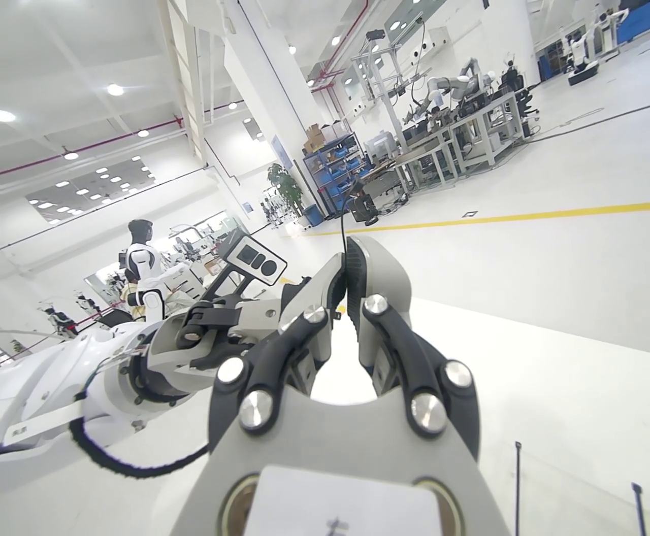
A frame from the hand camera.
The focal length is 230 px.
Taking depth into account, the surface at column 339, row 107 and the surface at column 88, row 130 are 18 feet apart.
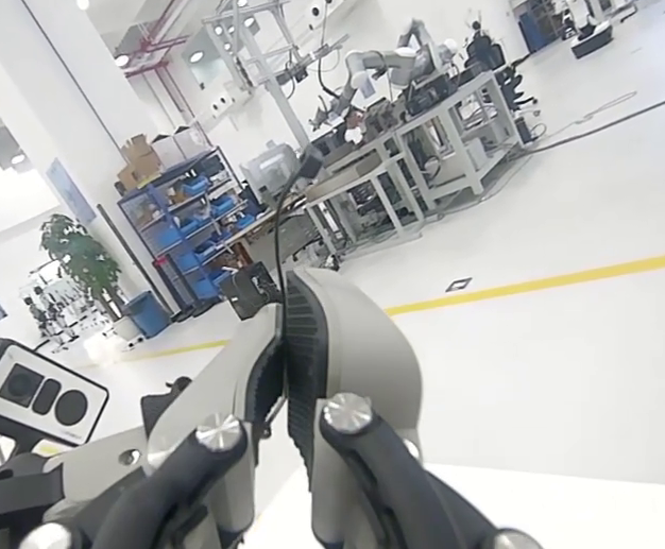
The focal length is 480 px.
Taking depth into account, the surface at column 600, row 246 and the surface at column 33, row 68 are 16 feet apart.
